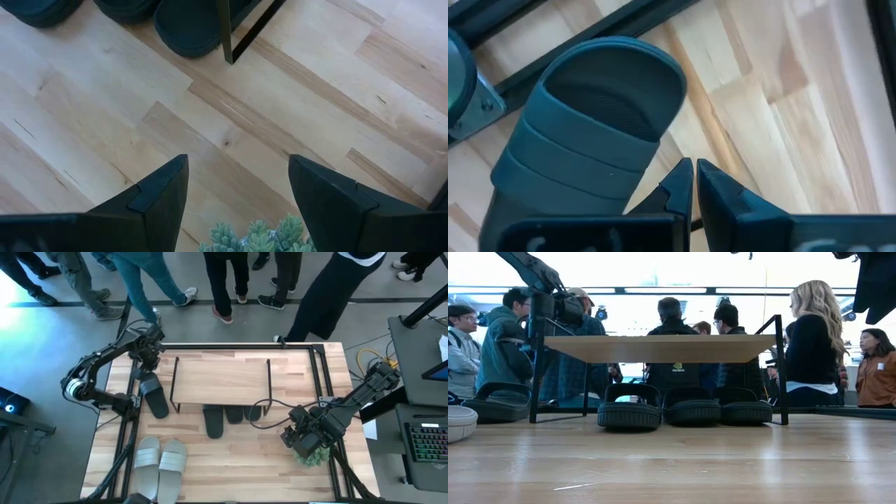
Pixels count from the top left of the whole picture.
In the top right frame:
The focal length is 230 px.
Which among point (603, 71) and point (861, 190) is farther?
point (861, 190)

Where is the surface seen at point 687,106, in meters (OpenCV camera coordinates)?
(0.012, -0.019, 0.199)

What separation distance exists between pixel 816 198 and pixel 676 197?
22.6 centimetres

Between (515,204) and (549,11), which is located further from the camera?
(549,11)

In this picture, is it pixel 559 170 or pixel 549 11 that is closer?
pixel 559 170

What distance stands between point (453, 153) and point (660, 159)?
0.190m

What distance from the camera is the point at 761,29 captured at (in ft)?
0.596

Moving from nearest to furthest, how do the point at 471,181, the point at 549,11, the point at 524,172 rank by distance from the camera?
the point at 524,172 → the point at 549,11 → the point at 471,181

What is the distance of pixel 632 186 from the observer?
6.11 inches

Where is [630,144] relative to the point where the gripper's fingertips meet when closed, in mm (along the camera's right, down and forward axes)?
(-38, -9, 36)

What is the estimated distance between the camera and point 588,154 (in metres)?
0.139

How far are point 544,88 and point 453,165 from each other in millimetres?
155

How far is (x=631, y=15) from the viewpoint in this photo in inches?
6.28

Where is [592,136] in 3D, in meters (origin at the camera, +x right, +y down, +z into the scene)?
(-0.049, 0.005, 0.137)

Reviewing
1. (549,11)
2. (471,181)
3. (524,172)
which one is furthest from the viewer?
(471,181)

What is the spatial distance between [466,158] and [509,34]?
0.124m

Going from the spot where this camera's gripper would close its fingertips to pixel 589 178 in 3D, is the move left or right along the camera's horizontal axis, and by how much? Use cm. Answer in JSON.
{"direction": "left", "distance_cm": 6.3}

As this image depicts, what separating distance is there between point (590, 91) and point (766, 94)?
0.474ft

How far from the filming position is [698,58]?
0.614ft

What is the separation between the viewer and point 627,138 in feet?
0.472

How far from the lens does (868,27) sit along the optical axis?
183 mm

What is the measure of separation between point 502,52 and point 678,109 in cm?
14.9

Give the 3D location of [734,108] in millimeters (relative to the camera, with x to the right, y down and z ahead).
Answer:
(54, -18, 200)

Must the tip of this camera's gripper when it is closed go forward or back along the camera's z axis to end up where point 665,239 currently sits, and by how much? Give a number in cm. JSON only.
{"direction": "back", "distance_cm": 7.4}

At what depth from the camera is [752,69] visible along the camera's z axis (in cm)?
19.1

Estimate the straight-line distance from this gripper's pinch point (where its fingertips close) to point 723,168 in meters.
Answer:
0.116

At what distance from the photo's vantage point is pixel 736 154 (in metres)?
0.214
